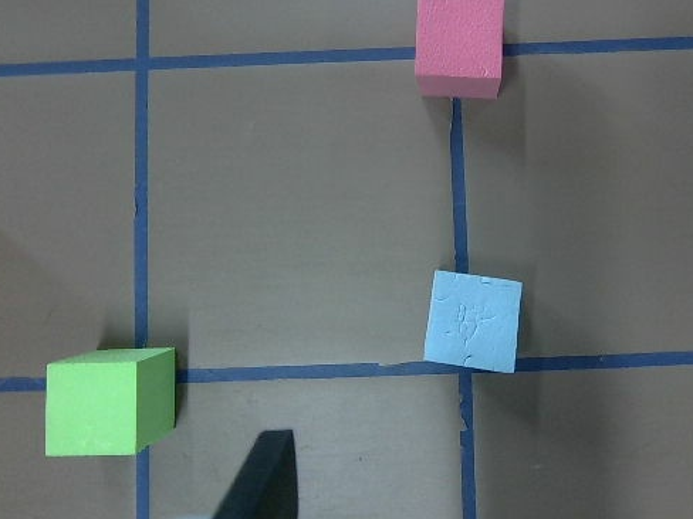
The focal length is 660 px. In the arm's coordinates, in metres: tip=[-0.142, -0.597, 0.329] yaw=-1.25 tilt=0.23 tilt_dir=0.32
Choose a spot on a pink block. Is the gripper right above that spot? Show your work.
Pink block: pixel (459, 41)
Spot straight below the gripper: (465, 343)
Gap right in the picture ≈ 0.000 m
Gap up in the picture ≈ 0.201 m
Picture right, in the arm's axes = (cos(yaw), sin(yaw)) = (cos(-1.25), sin(-1.25)) = (0.315, -0.949)
Picture up, in the arm's axes = (-sin(yaw), cos(yaw)) = (0.949, 0.315)
Move = gap right × picture right + gap up × picture up = 0.000 × (0.315, -0.949) + 0.201 × (0.949, 0.315) = (0.191, 0.063) m
Goal = tip + move = (-0.142, -0.597) + (0.191, 0.063) = (0.049, -0.534) m
Length of the move = √(0.191² + 0.063²) = 0.201 m
Lined up (within 0.02 m)? 0.201 ≥ 0.02, so no
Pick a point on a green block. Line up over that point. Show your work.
Green block: pixel (110, 399)
Spot straight below the gripper: (465, 343)
Gap right in the picture ≈ -0.231 m
Gap up in the picture ≈ -0.032 m
Picture right, in the arm's axes = (cos(yaw), sin(yaw)) = (cos(-1.25), sin(-1.25)) = (0.315, -0.949)
Picture up, in the arm's axes = (-sin(yaw), cos(yaw)) = (0.949, 0.315)
Move = gap right × picture right + gap up × picture up = -0.231 × (0.315, -0.949) + (-0.032) × (0.949, 0.315) = (-0.103, 0.209) m
Goal = tip + move = (-0.142, -0.597) + (-0.103, 0.209) = (-0.245, -0.388) m
Length of the move = √((-0.103)² + 0.209²) = 0.233 m
Lined up before moving (within 0.02 m)? 0.233 ≥ 0.02, so no
